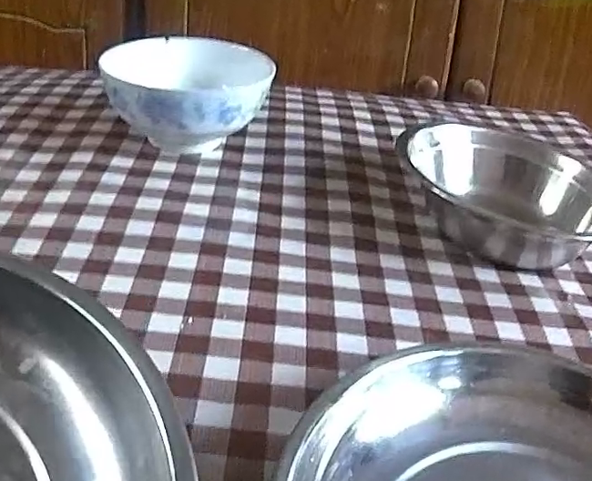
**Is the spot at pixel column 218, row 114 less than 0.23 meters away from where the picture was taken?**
no

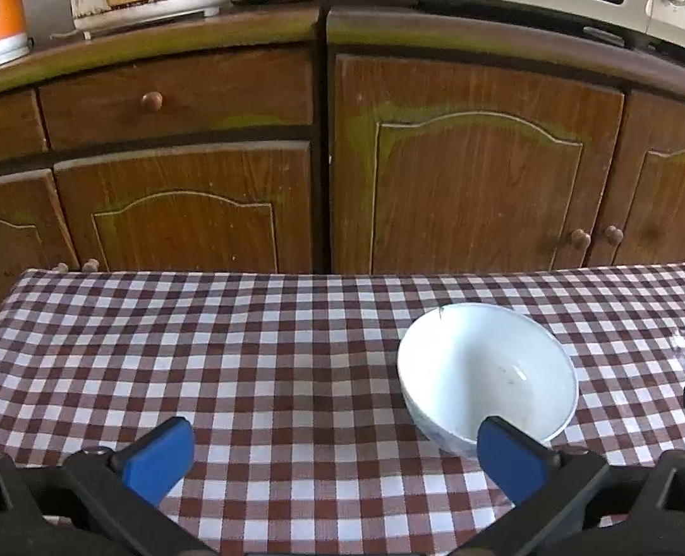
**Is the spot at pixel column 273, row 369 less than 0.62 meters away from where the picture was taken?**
yes

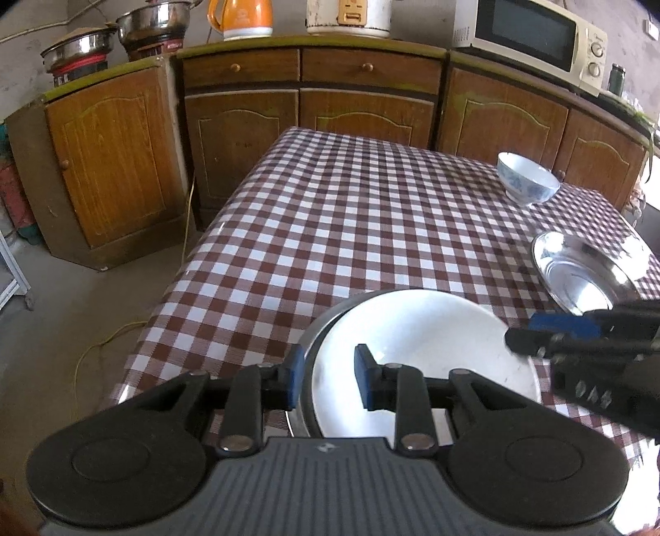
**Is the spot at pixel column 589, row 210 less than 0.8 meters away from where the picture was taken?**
yes

